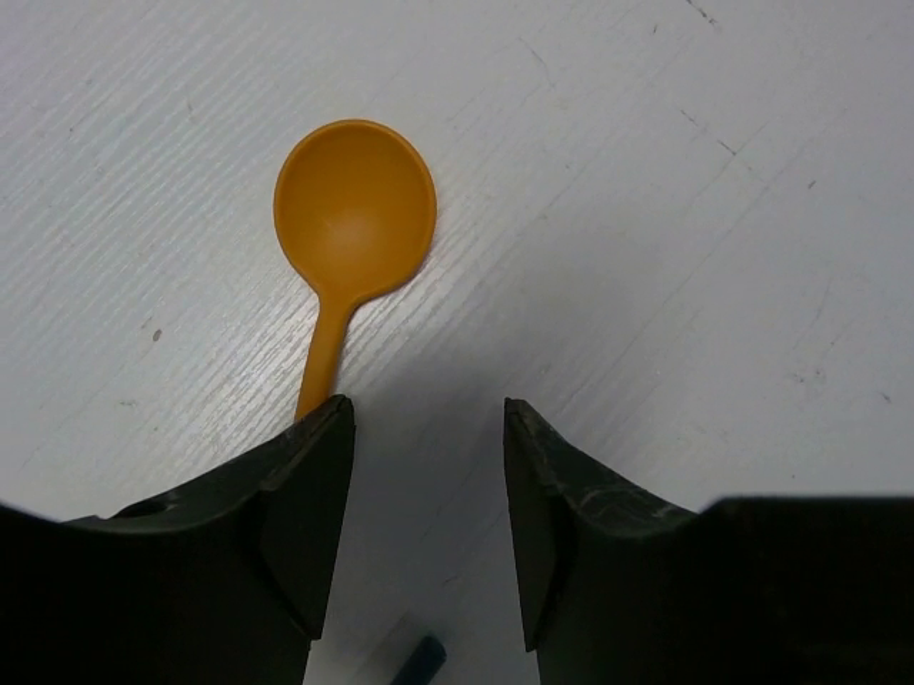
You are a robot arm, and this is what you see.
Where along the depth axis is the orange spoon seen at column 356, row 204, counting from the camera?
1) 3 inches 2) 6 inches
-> 2) 6 inches
